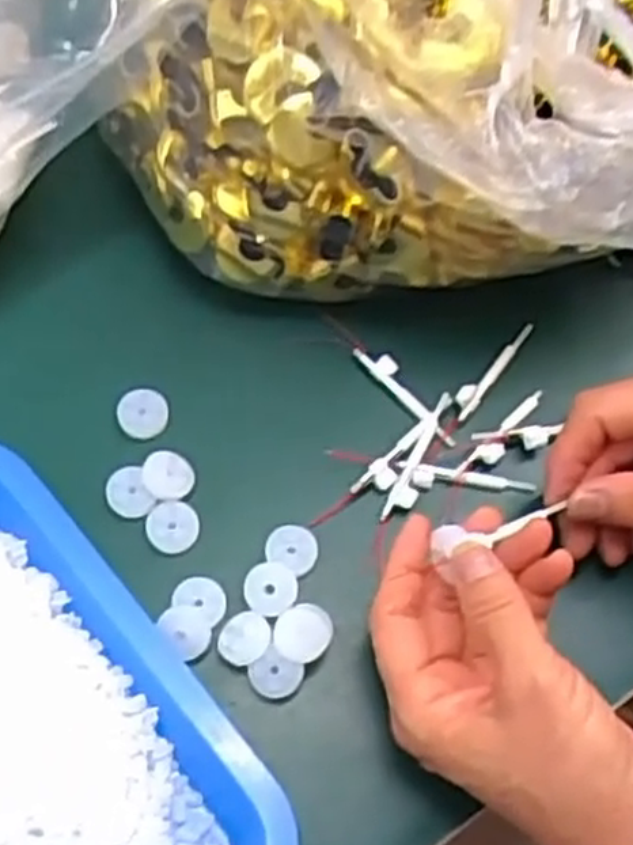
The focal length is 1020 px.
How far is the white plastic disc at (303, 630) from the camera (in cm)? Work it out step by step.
Endpoints: (304, 602), (304, 665)
Actual size ≈ 2.4 cm
Size in pixels = 665 − 602 = 63 px
Distance = focal length × actual size / size in pixels = 1020 × 2.4 / 63 = 38.9 cm
